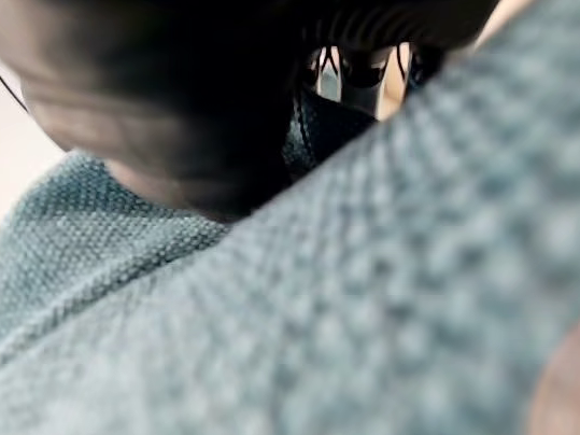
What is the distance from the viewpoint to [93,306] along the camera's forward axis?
7.5 centimetres

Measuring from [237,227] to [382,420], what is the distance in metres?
0.05

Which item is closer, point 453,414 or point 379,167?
point 453,414

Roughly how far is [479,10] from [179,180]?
78mm

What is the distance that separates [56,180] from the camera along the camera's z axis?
0.08m

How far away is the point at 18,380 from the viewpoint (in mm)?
57

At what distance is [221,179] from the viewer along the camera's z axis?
73 millimetres

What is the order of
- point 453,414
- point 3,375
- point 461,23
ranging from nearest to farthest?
point 453,414 < point 3,375 < point 461,23

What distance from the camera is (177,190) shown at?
0.253 feet

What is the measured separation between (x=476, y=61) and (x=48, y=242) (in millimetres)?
101

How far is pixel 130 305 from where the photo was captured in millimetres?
69

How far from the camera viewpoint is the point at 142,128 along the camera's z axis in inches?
2.15

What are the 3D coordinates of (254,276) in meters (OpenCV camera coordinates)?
(-0.006, 0.010, 0.059)

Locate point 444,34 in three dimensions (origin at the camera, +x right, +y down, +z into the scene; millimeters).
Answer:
(38, -45, 86)

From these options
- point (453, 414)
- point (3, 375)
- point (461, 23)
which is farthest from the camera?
point (461, 23)

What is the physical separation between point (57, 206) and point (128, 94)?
0.05 m

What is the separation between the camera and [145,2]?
3.7 centimetres

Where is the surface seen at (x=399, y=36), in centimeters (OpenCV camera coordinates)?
(2.6, -4.3, 8.2)

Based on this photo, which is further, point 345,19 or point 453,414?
point 345,19

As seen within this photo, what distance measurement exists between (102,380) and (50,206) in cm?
4.4

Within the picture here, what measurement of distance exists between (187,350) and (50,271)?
51mm

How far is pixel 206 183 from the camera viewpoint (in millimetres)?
74

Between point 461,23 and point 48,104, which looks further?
point 461,23
